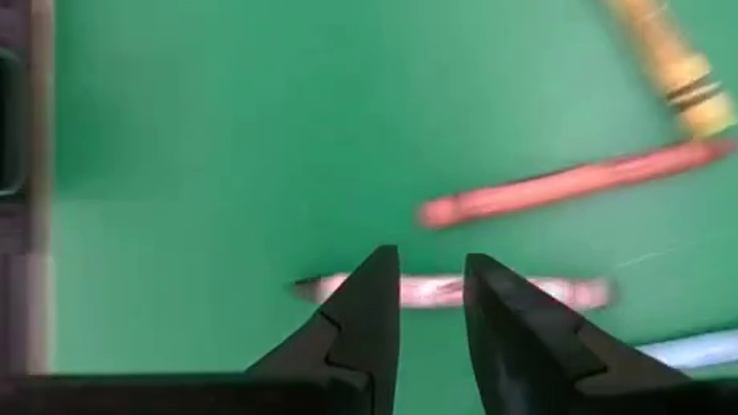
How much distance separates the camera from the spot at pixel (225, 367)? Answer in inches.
approximately 6.7 in
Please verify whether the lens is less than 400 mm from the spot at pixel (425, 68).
yes
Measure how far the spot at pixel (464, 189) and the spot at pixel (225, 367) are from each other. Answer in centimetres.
approximately 9.5 cm
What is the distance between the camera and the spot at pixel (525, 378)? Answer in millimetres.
approximately 78 mm
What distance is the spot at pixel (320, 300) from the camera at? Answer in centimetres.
approximately 16.5 cm
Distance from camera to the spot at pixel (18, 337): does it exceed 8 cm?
yes
